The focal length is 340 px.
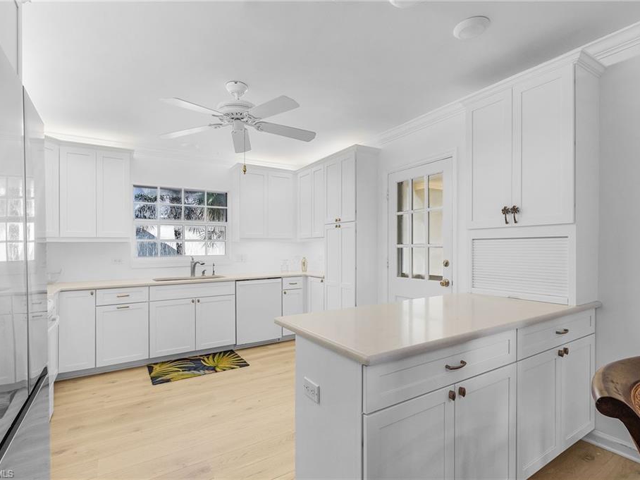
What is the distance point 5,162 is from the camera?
1.03 meters

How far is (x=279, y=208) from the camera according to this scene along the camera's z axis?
526 centimetres

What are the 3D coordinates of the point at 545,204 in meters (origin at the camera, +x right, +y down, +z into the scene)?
(1.44, -0.23, 2.18)

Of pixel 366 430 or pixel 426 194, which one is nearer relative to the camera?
pixel 366 430

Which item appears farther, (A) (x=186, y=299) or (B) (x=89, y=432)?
(A) (x=186, y=299)

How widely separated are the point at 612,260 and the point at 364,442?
206cm

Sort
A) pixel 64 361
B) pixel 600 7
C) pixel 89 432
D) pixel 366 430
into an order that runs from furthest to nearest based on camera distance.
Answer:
1. pixel 64 361
2. pixel 89 432
3. pixel 600 7
4. pixel 366 430

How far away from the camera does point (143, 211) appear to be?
461cm

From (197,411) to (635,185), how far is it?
3481 mm

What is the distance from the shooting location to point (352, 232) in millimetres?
3999

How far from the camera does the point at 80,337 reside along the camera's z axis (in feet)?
11.7

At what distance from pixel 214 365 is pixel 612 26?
4404mm

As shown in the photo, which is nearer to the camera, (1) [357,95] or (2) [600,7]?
(2) [600,7]

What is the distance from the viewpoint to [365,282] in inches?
158

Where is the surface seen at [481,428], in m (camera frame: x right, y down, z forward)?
(0.76, 0.88, 1.61)

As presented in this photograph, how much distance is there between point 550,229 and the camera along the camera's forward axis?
7.18 feet

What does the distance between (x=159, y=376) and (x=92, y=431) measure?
1.08 metres

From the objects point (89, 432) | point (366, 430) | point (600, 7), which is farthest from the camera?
point (89, 432)

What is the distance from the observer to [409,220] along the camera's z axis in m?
3.71

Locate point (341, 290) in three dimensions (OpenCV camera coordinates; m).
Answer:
(0.26, 0.61, 4.18)

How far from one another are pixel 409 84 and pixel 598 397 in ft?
8.50

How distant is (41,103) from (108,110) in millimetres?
517

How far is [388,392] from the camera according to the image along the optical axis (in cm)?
131
